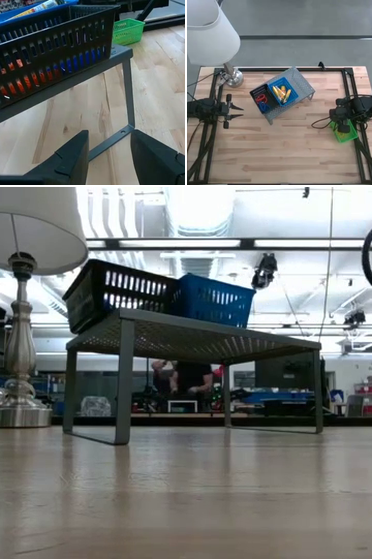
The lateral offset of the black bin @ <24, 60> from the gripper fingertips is 7 centimetres to the left.
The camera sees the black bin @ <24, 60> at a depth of 15 centimetres.
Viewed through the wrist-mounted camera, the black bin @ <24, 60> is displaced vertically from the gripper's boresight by 4 centimetres up.
